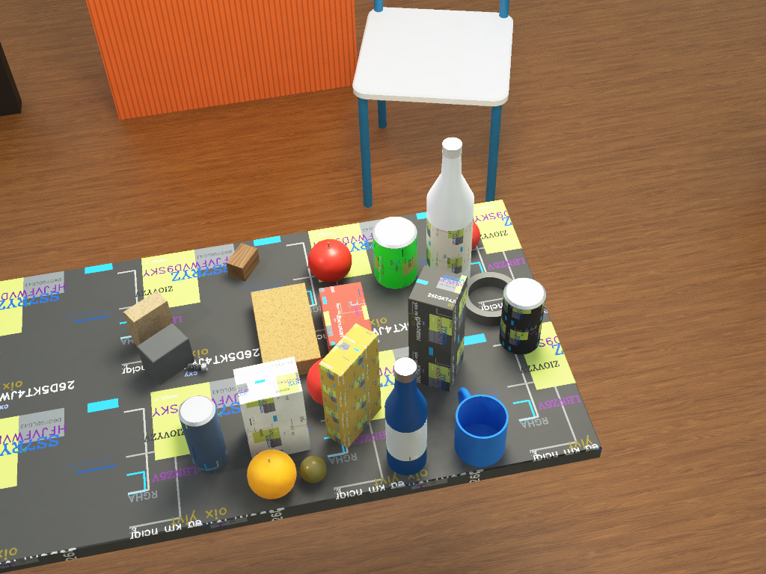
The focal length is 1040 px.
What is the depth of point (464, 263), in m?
1.745
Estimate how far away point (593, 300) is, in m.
2.995
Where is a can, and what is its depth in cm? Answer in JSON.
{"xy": [522, 315], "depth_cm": 161.3}
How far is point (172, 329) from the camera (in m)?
1.665
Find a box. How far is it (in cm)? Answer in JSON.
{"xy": [351, 385], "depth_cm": 148.8}
